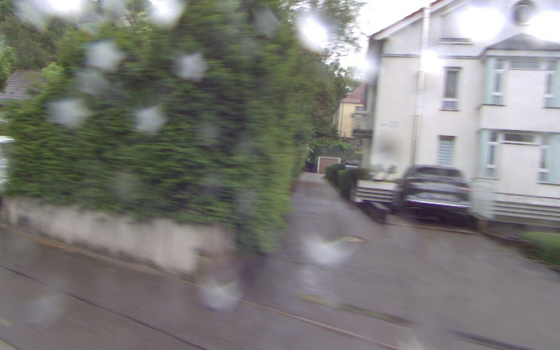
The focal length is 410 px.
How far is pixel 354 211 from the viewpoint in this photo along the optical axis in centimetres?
1369

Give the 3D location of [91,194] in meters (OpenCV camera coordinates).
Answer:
(-2.86, 0.28, 6.12)

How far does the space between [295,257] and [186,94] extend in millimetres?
3096

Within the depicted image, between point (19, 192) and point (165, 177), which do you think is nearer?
point (165, 177)

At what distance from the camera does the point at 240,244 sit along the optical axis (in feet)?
21.0

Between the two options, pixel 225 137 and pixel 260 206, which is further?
pixel 260 206

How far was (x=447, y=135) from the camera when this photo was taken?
56.2 ft

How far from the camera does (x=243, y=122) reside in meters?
5.65

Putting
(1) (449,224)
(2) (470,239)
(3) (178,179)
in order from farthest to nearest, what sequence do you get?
(1) (449,224) → (2) (470,239) → (3) (178,179)

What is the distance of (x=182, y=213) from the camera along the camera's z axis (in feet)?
17.7

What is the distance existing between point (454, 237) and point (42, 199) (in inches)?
342

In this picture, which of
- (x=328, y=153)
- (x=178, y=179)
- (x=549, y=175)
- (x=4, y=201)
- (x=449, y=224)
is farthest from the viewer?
(x=328, y=153)

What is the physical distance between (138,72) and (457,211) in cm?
871

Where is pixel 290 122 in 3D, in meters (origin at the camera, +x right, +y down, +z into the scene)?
(0.22, -1.13, 9.31)

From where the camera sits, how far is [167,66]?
19.1 ft

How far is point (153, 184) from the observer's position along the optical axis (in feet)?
18.5

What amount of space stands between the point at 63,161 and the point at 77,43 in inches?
70.4

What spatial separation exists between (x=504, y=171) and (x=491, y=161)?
64cm

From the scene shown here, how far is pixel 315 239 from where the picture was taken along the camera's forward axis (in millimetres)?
8399

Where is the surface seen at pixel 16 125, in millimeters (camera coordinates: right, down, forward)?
(-4641, -837, 7086)

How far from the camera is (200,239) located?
522 centimetres

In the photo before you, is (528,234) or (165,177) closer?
(165,177)

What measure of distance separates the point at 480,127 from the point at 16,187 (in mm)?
15636
